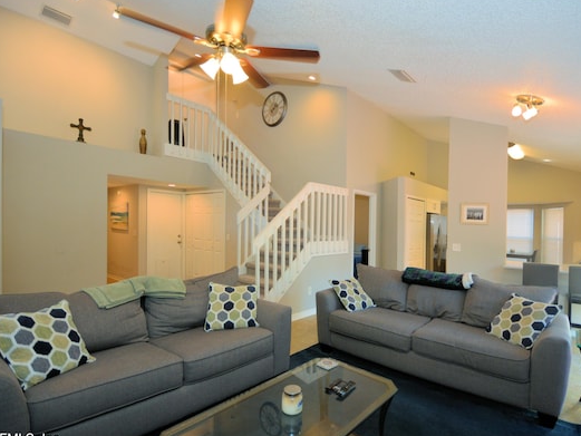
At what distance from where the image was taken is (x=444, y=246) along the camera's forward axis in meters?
7.90

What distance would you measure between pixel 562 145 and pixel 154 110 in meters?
6.82

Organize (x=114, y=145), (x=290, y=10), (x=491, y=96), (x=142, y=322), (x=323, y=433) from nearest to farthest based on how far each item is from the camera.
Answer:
(x=323, y=433)
(x=142, y=322)
(x=290, y=10)
(x=491, y=96)
(x=114, y=145)

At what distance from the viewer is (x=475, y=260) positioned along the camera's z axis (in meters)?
5.41

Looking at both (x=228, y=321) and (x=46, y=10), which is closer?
(x=228, y=321)

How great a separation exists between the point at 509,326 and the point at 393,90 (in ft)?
12.3

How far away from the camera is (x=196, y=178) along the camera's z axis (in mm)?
6100

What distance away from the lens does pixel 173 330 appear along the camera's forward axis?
2801 mm

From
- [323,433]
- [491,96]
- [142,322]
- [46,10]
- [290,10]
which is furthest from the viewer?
[46,10]

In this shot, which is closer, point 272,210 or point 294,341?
point 294,341

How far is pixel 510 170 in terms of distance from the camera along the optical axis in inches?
307

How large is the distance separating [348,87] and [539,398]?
4.90 metres

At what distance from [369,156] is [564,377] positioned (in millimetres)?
4742

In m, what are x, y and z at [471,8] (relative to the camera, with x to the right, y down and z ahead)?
(1.33, -1.54, 2.47)

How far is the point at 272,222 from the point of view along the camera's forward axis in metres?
4.38

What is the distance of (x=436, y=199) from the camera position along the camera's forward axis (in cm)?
777

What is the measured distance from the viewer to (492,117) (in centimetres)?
492

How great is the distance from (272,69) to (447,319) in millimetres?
4608

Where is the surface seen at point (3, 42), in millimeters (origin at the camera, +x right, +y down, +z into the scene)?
(-3916, -2392, 4638)

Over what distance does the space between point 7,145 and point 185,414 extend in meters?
3.97

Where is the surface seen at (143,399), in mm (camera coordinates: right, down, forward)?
(-925, 1144, 2096)

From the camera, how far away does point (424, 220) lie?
7236 mm

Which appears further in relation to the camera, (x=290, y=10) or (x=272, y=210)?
(x=272, y=210)
